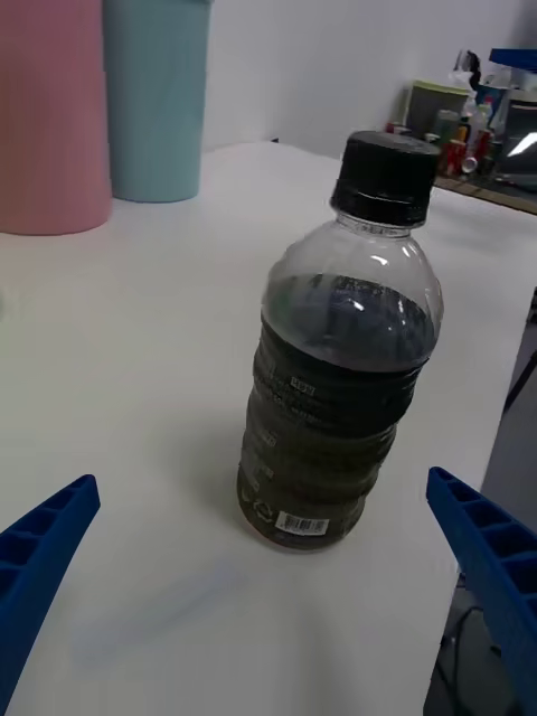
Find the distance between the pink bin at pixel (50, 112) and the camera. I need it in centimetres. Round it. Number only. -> 40
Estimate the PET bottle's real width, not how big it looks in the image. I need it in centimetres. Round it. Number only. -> 6
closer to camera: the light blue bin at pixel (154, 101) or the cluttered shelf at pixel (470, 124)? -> light blue bin
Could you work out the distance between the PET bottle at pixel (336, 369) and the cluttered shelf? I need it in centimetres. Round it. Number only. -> 185
